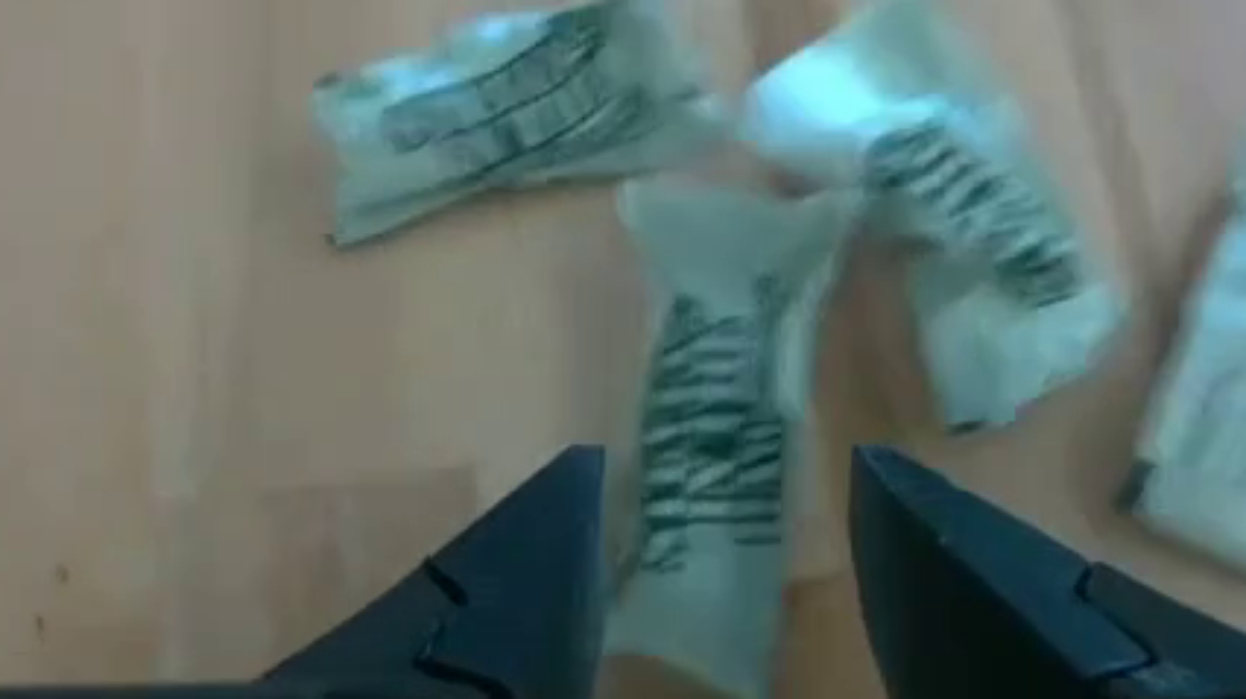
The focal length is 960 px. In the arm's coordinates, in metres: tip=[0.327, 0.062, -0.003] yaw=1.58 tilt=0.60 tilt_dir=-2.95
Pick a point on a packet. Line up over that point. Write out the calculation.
Packet: at (551, 95)
Spot straight below the gripper: (751, 503)
Offset right in the image ≈ -0.025 m
Offset up in the image ≈ 0.053 m
Image right, in the arm's axes = (cos(yaw), sin(yaw)) = (cos(1.58), sin(1.58)) = (-0.009, 1.000)
Image up, in the arm's axes = (-sin(yaw), cos(yaw)) = (-1.000, -0.009)
Move = offset right × image right + offset up × image up = -0.025 × (-0.009, 1.000) + 0.053 × (-1.000, -0.009) = (-0.053, -0.025) m
Goal = tip + move = (0.327, 0.062) + (-0.053, -0.025) = (0.274, 0.037) m
Distance to move = √((-0.053)² + (-0.025)²) = 0.059 m
Lined up to begin with (within 0.02 m)? 0.059 ≥ 0.02, so no
